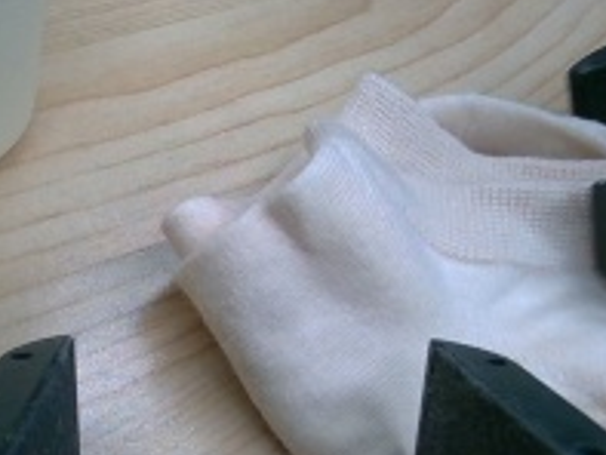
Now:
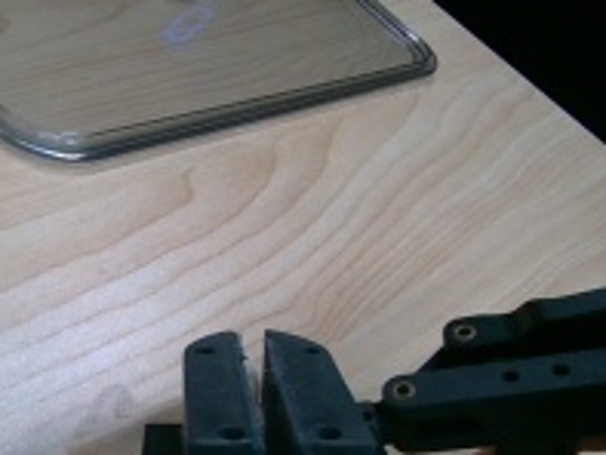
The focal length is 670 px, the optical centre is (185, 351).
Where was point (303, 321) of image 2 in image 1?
hidden
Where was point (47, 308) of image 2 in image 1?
[200, 110]
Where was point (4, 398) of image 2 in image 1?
[151, 197]
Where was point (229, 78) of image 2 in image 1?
out of view
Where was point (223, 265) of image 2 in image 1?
[409, 77]
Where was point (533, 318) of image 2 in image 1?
moved
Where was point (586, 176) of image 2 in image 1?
out of view
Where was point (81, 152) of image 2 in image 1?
out of view
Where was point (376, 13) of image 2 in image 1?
out of view
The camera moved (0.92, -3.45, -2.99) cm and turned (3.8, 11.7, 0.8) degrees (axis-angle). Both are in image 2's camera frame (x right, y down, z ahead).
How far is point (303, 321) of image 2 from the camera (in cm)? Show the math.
Match in image 1: hidden, so can't triangulate
Estimated depth ≈ 22.6 cm
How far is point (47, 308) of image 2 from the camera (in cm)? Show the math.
Match in image 1: (200, 110)
Lens distortion: small
With the camera's turn undone = (200, 110) rotated by (-3.8, -11.7, -0.8) degrees = (60, 156)
Shift in y = 156 - 308 = -152 px
Pixels from centre = 156 - 351 = -195 px
Depth = (focal length * move down - pixels from centre * move ahead) / shift = (670 * (-3.45) - (-195) * (-2.99)) / (-152) = (-2311.5 - 583.05) / (-152) = -2894.55 / (-152) = 19.0 cm
